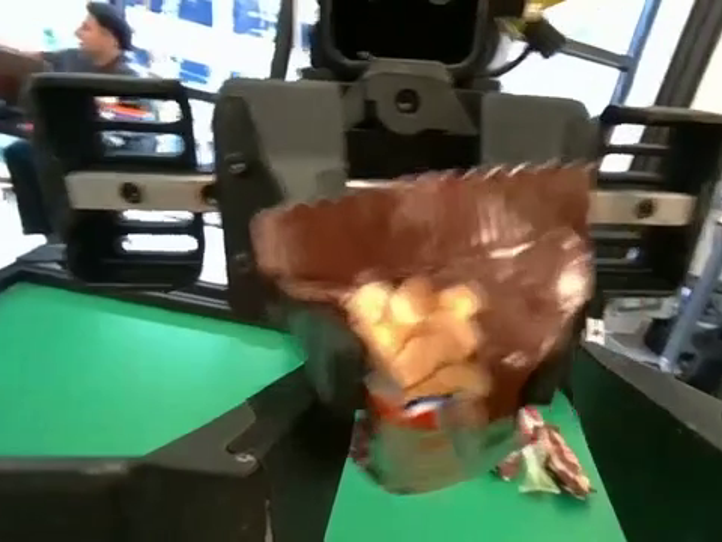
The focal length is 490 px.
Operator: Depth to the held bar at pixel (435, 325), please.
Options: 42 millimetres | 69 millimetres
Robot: 69 millimetres
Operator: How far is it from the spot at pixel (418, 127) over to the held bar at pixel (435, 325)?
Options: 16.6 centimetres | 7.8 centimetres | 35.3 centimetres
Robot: 7.8 centimetres
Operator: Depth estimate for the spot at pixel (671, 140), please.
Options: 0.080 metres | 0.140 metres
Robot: 0.140 metres
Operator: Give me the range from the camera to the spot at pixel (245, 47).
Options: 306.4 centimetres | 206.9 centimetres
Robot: 306.4 centimetres
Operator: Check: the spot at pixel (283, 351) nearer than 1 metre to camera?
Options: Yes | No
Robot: Yes
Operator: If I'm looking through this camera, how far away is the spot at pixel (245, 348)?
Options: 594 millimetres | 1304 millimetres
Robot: 594 millimetres
